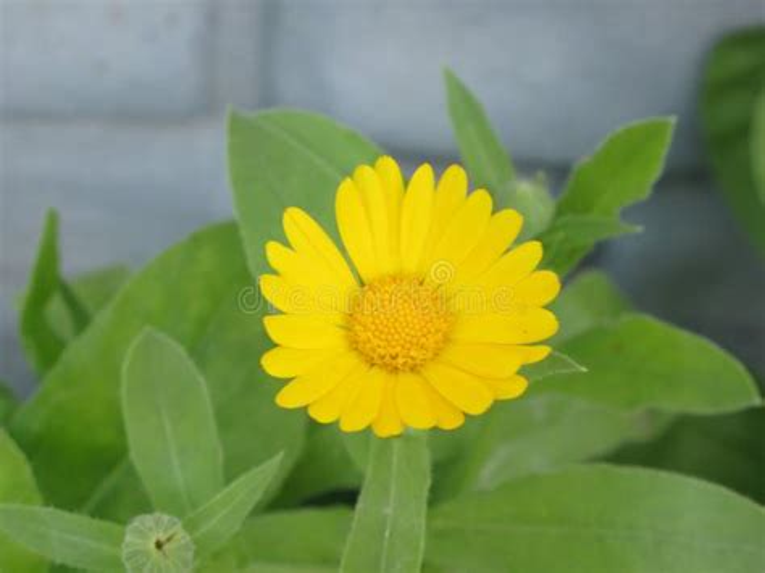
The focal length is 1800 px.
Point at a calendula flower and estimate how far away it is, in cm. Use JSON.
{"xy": [405, 305], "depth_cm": 32.4}
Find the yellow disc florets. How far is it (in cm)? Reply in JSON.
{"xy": [399, 323], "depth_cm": 32.0}
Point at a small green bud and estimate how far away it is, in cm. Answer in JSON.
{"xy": [533, 205], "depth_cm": 34.5}
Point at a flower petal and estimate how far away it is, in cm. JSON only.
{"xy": [392, 199], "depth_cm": 31.6}
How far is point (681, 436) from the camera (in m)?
0.46
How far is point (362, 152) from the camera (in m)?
0.37
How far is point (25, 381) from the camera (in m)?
0.48
